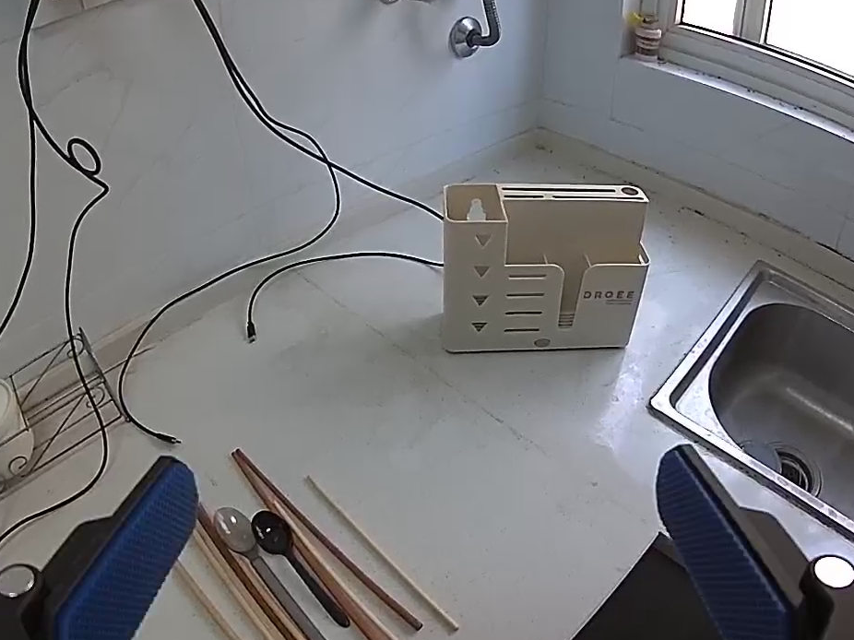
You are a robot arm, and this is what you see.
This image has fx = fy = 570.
The estimated width of the cream plastic utensil holder is 21 centimeters.
Out of the cream plastic utensil holder and the black spoon, the one further from the camera is the cream plastic utensil holder.
The segment joining the black spoon at x=276, y=537 and the long pale wooden chopstick at x=332, y=503 has a length of 6 centimeters.
